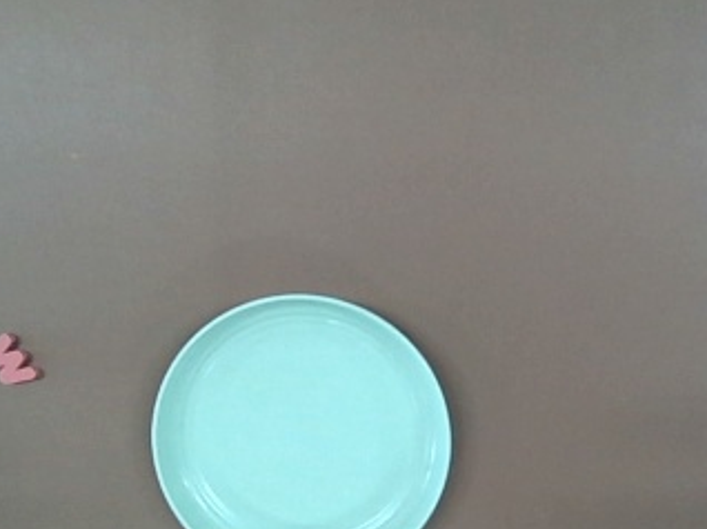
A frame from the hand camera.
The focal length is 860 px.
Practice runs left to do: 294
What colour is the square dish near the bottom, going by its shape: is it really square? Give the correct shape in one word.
Round
Would you say the green plate near [299, 441] sits under 31 centimeters away from the camera? (Y/N)
N
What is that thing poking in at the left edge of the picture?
It's a small pink object with a zigzag, wavy shape, only partly in view.
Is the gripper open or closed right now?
The gripper can't be seen in this photo, so I can't tell.
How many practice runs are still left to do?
294 practice runs
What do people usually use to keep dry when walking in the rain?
An umbrella or raincoat
